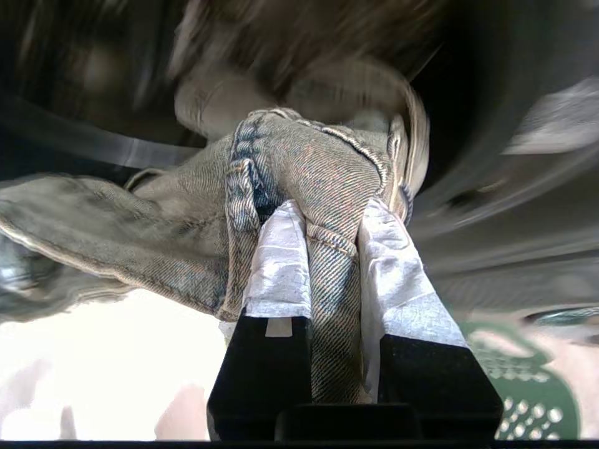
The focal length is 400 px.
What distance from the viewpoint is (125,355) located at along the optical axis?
730 millimetres

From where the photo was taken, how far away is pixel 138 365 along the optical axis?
733mm

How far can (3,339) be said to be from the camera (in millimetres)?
669

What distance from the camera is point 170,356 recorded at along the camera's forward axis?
0.755 m

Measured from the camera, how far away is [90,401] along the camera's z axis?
0.693 meters

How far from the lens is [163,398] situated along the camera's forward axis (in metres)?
0.733

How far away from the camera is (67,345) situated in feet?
2.306

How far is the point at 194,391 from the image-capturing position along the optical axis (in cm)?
75.5

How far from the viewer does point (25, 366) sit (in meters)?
0.674
